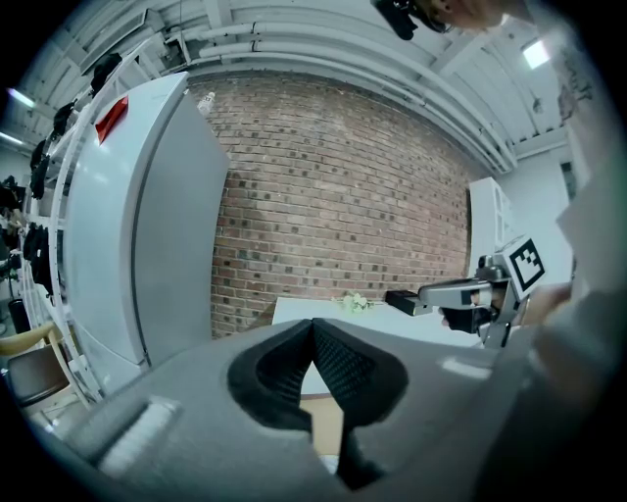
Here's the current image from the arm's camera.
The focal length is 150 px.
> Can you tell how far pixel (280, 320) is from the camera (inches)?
Somewhere near 23.2 inches.
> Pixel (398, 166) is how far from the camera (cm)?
About 95.3 centimeters.
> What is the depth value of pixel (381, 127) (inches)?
I'd say 36.5 inches.
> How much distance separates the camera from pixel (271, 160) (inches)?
31.9 inches, roughly.
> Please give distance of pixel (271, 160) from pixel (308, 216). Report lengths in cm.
About 41.7 centimeters apart.
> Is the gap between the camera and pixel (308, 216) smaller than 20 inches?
no
